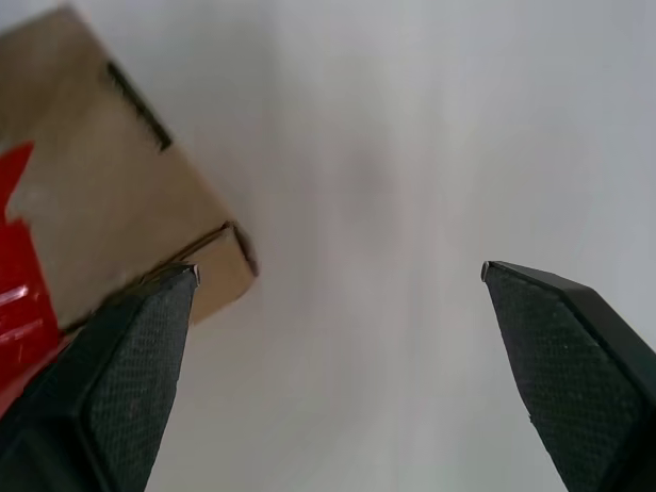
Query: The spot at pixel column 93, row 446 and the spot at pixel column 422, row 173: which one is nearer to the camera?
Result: That's the spot at pixel column 93, row 446.
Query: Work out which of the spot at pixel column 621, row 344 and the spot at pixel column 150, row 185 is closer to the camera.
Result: The closer one is the spot at pixel column 621, row 344.
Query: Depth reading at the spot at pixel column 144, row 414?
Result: Approximately 7.1 centimetres.
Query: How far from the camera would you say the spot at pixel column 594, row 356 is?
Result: Roughly 6.4 centimetres.
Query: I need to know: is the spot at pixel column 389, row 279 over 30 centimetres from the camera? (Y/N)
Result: N.
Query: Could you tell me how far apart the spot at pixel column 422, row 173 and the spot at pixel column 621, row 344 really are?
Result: Estimated: 13.0 centimetres.
